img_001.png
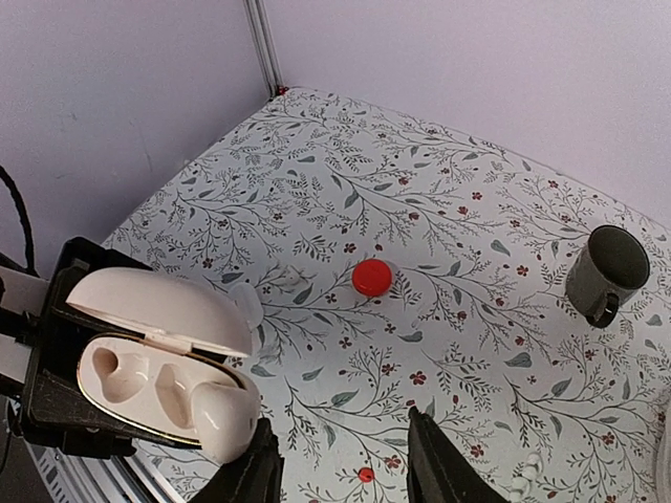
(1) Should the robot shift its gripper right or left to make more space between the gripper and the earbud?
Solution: right
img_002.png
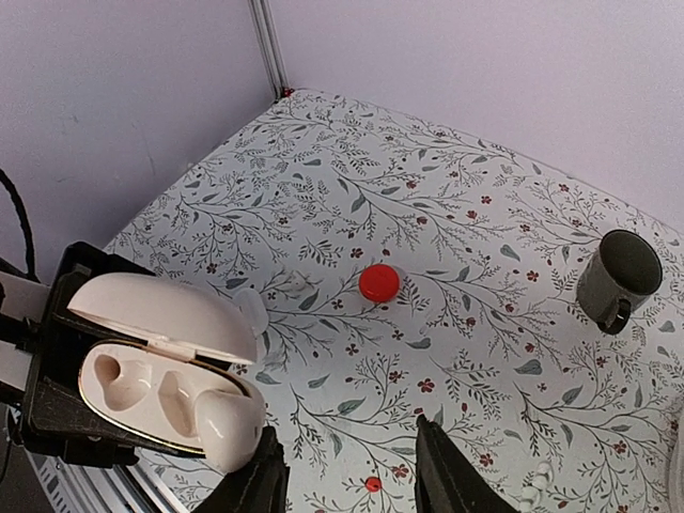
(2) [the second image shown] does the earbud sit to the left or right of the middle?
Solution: left
